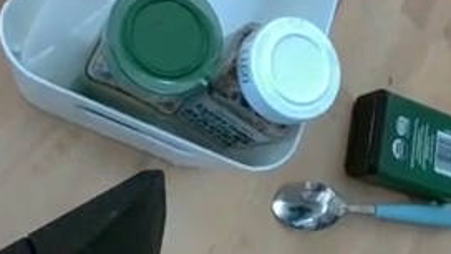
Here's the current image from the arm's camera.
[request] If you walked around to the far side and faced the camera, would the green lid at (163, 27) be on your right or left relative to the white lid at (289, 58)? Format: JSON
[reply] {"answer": "right"}
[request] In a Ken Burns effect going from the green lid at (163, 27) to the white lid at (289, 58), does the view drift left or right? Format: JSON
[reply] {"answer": "right"}
